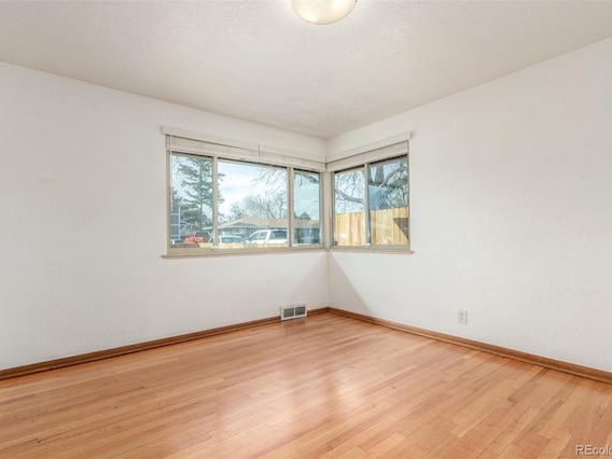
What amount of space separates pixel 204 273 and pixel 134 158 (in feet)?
4.56

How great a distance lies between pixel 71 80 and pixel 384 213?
11.6 ft

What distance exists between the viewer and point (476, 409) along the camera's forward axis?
2.06 m

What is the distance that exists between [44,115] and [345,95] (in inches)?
108

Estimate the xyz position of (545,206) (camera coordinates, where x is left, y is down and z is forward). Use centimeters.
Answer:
(-199, -19, 279)

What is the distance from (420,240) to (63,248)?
352 centimetres

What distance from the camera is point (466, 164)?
10.9 ft

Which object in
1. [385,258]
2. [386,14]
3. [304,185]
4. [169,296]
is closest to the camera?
[386,14]

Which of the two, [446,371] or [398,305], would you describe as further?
[398,305]

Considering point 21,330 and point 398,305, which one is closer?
point 21,330

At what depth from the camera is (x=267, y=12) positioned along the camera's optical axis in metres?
2.13

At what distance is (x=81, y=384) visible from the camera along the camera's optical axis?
8.12ft

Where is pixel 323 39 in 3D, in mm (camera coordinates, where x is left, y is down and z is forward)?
(-129, -1392, 2428)

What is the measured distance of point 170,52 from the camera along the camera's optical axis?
2.56 m

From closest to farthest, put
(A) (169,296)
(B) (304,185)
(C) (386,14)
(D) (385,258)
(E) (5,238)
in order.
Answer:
(C) (386,14) < (E) (5,238) < (A) (169,296) < (D) (385,258) < (B) (304,185)

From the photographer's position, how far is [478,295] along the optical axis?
3.21 metres

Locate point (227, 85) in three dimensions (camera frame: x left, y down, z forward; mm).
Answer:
(743, -1367, 3137)

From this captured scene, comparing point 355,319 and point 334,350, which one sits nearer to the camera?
point 334,350

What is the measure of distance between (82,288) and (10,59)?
196cm

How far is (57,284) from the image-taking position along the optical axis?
2843 millimetres

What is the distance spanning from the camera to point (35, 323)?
108 inches

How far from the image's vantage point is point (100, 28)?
225 cm

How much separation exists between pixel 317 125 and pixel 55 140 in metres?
2.82
